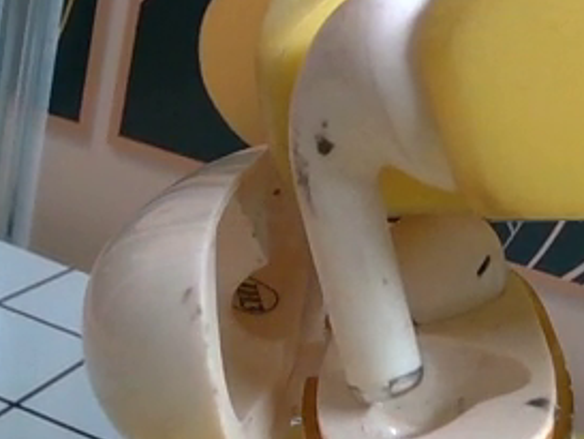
The camera sees pixel x=394, y=16 at a depth of 57 mm.
The depth gap between pixel x=247, y=279 and the farther pixel x=1, y=337 is 570 mm.
The vector from pixel x=394, y=16 to pixel x=247, y=279 has a length of 32 mm.
Along the camera's viewing axis, pixel x=366, y=399 is 67 mm out.
